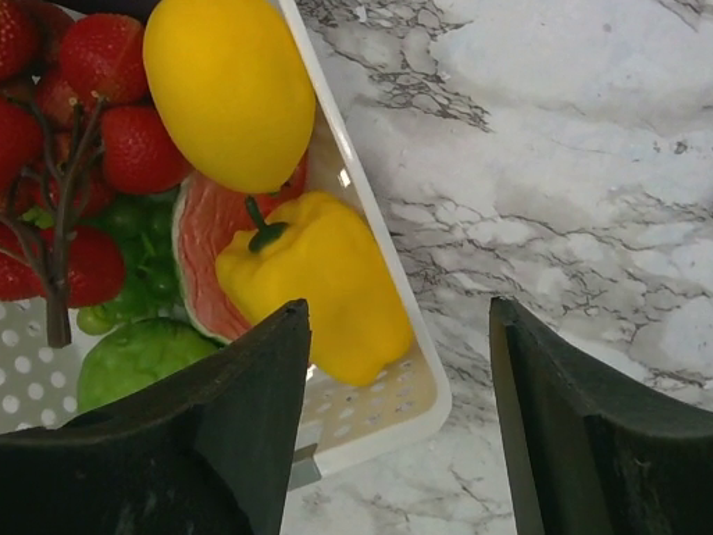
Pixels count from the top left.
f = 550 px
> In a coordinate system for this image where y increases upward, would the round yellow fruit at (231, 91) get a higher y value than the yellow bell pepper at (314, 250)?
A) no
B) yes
B
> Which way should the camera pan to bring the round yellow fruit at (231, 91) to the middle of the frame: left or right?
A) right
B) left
B
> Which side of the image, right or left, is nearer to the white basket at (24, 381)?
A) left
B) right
A
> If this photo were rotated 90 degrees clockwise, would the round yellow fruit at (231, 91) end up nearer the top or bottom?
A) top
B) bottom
A
